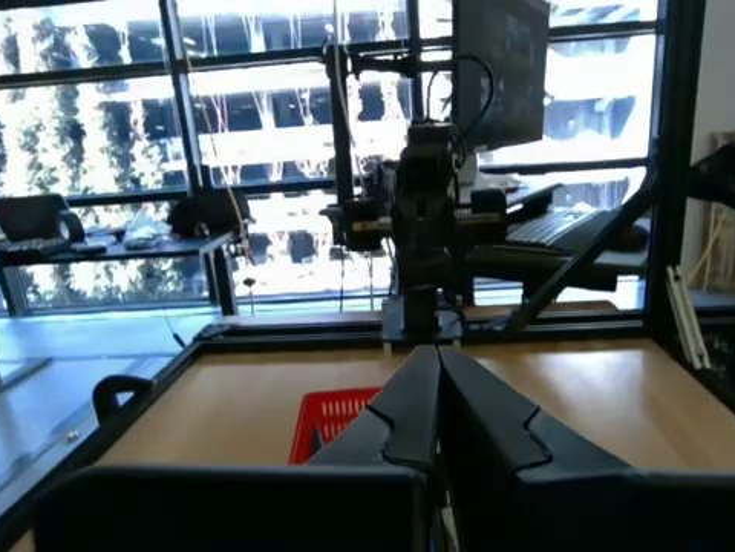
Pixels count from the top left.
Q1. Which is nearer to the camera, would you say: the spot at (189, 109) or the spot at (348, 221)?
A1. spot at (348, 221)

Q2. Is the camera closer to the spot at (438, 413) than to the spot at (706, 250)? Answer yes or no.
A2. yes

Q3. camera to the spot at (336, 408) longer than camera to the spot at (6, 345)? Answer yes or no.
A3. no

